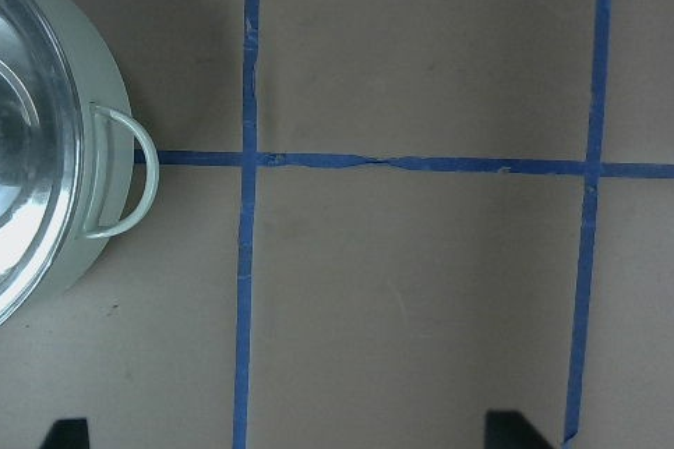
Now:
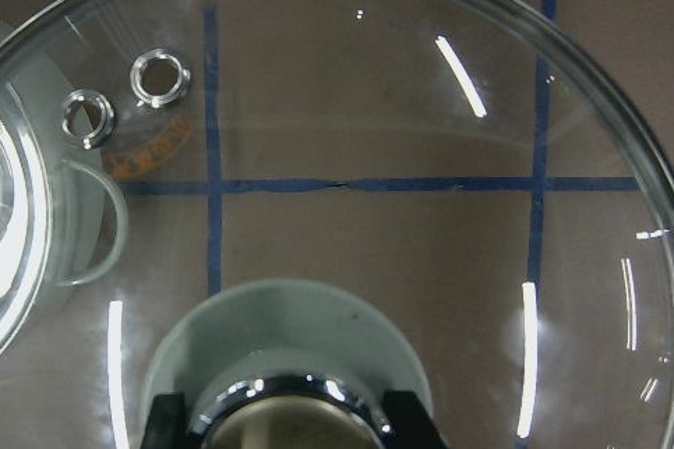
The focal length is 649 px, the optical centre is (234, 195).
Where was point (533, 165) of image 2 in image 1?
[587, 148]
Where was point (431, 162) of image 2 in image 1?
[478, 142]
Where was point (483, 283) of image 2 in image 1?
[530, 273]
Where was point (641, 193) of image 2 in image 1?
out of view
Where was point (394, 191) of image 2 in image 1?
[437, 171]
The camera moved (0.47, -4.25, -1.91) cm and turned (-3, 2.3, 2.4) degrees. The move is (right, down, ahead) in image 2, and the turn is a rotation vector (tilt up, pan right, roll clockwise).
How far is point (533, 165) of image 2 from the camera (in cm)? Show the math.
Match in image 1: (587, 148)
Lens distortion: small
Without the rotation = (587, 148) rotated by (3, -2.3, -2.4) degrees = (553, 101)
Shift in y = 101 - 165 = -64 px
Pixels from centre = 101 - 195 = -94 px
Depth = (focal length * move down - pixels from centre * move ahead) / shift = (649 * (-4.25) - (-94) * (-1.91)) / (-64) = (-2758.25 - 179.54) / (-64) = -2937.79 / (-64) = 45.9 cm
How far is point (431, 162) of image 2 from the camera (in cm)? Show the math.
Match in image 1: (478, 142)
Lens distortion: small
Without the rotation = (478, 142) rotated by (3, -2.3, -2.4) degrees = (447, 99)
Shift in y = 99 - 162 = -63 px
Pixels from centre = 99 - 195 = -96 px
Depth = (focal length * move down - pixels from centre * move ahead) / shift = (649 * (-4.25) - (-96) * (-1.91)) / (-63) = (-2758.25 - 183.36) / (-63) = -2941.61 / (-63) = 46.7 cm
